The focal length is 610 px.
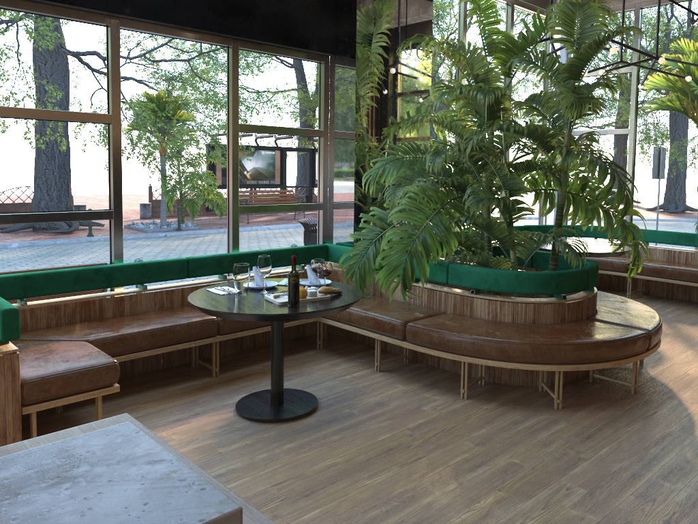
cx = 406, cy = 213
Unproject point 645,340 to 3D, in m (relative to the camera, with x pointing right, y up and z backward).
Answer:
(1.66, -0.88, -4.20)

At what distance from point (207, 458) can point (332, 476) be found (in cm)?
71

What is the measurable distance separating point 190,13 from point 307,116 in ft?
4.64

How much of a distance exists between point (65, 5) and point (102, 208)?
4.64 feet

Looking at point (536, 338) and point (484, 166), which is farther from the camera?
point (484, 166)

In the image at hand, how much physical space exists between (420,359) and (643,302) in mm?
3681

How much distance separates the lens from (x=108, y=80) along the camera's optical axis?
4411mm

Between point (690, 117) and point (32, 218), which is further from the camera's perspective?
point (690, 117)

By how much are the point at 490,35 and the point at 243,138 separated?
7.77 feet

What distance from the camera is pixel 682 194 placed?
7.67 m

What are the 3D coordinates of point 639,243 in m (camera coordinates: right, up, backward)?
(1.93, -0.25, -5.01)

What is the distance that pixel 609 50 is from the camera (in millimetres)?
5363

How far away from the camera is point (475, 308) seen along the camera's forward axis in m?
4.56

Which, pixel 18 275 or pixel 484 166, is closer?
pixel 18 275

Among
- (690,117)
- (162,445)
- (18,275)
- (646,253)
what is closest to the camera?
(162,445)

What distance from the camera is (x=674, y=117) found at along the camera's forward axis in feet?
25.3

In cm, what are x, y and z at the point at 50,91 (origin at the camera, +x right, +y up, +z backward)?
(-245, 83, -415)

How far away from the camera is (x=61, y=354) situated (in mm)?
3483

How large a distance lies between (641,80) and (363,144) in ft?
14.2

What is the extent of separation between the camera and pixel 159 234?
15.6ft

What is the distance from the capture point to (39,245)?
417 cm

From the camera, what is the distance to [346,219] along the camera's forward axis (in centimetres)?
570

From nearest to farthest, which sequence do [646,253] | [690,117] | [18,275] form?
[18,275]
[646,253]
[690,117]
